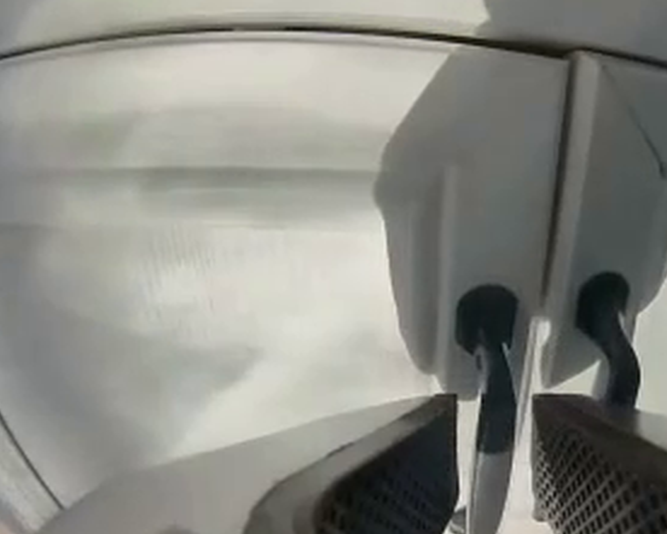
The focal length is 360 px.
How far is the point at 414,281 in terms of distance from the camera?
0.106 m

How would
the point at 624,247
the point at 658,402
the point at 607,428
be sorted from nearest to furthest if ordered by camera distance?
the point at 607,428 < the point at 624,247 < the point at 658,402

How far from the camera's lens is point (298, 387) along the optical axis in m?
0.131

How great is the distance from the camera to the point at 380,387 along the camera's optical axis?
123mm

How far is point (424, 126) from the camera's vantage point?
0.090 metres

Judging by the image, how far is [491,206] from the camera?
0.301 ft

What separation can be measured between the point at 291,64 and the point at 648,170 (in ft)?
0.346

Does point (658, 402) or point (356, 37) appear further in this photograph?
point (658, 402)

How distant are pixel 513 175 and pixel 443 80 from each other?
0.105 feet

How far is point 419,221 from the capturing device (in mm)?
99

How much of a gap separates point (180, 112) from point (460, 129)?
0.078 metres

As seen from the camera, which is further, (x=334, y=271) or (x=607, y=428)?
(x=334, y=271)

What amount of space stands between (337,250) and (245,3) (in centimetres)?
7.2

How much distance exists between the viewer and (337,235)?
0.350ft

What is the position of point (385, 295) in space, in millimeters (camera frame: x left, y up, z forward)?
(-15, -9, 110)

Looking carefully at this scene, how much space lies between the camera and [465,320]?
103 millimetres

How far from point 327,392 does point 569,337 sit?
0.271ft

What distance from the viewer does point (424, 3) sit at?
8.2 centimetres

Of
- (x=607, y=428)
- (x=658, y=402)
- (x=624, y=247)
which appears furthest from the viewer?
(x=658, y=402)

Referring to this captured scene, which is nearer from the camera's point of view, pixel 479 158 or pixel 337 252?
pixel 479 158

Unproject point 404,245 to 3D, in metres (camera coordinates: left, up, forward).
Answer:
(-0.019, 0.006, 0.102)

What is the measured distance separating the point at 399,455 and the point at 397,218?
2.35 inches

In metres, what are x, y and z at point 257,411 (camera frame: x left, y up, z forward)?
(0.030, -0.052, 0.140)
